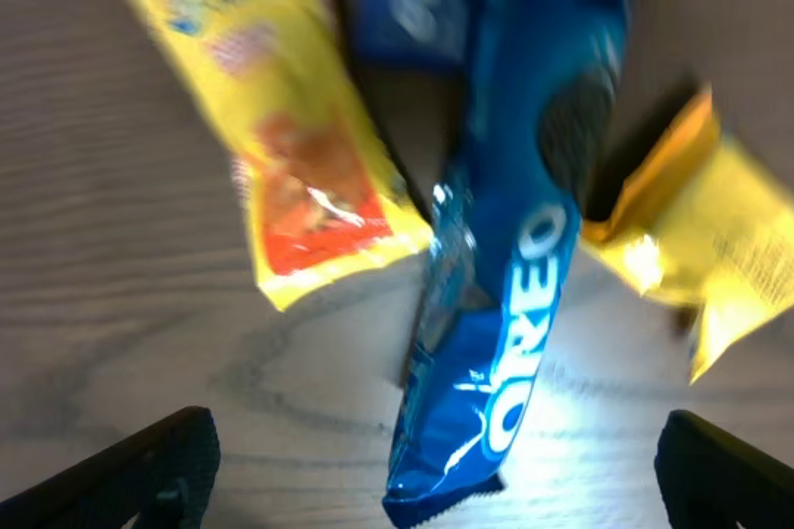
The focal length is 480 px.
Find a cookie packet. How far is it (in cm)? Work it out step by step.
Position in the image: (709, 240)
Edge pixels: (641, 161), (766, 322)
Size in pixels = √((766 - 641)² + (322 - 161)²) = 204 px
Real size ≈ 6.5 cm
Depth = focal length × real size / size in pixels = 480 × 6.5 / 204 = 15.3 cm
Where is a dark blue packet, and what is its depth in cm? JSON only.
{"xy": [544, 56], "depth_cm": 12.9}
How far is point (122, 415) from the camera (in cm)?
20.6
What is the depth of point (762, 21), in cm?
16.0
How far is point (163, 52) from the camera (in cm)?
17.1
